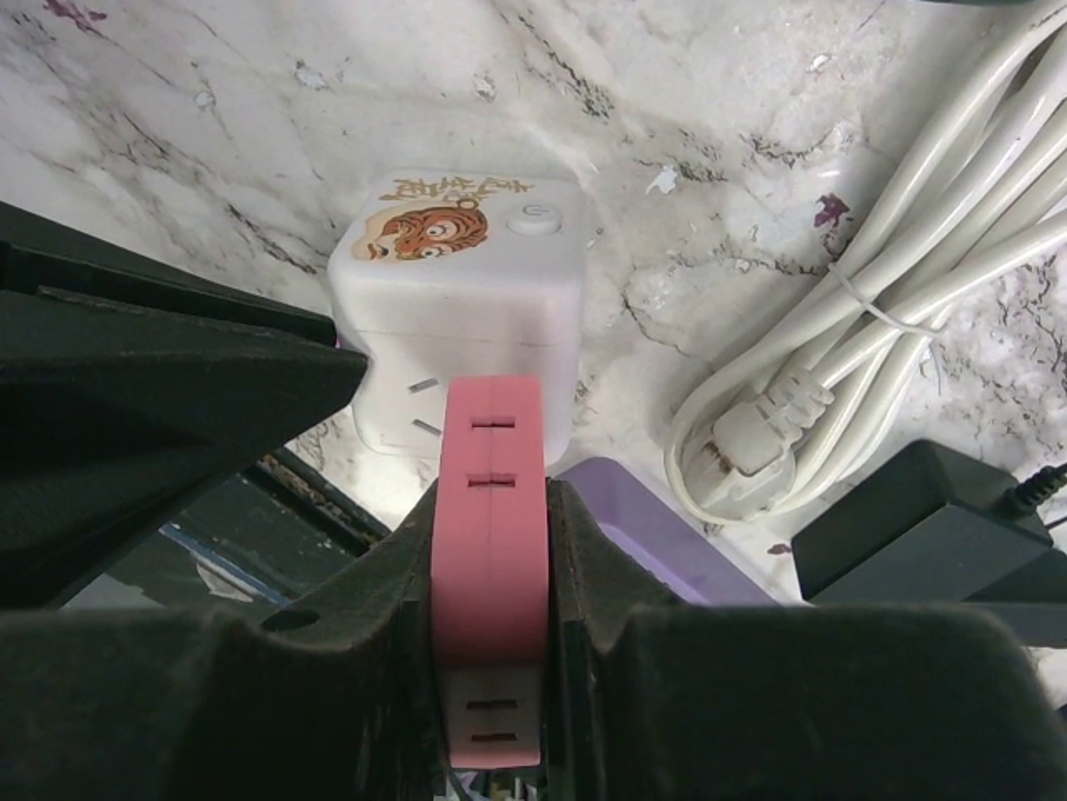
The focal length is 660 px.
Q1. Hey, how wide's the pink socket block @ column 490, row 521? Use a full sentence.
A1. The estimated width of the pink socket block @ column 490, row 521 is 1.6 centimetres.

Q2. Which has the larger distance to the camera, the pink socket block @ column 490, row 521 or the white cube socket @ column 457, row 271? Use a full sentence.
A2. Of the pair the pink socket block @ column 490, row 521 and the white cube socket @ column 457, row 271, the one farther out is the white cube socket.

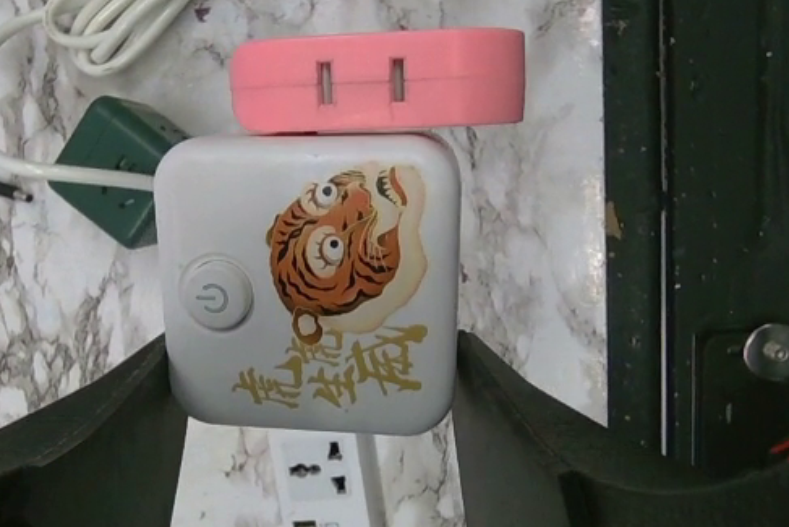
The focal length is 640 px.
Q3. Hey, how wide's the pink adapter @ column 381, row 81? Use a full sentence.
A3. The estimated width of the pink adapter @ column 381, row 81 is 1.7 centimetres.

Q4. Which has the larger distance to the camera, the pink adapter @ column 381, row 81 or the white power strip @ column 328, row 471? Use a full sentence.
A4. Of the pair the pink adapter @ column 381, row 81 and the white power strip @ column 328, row 471, the one farther out is the white power strip.

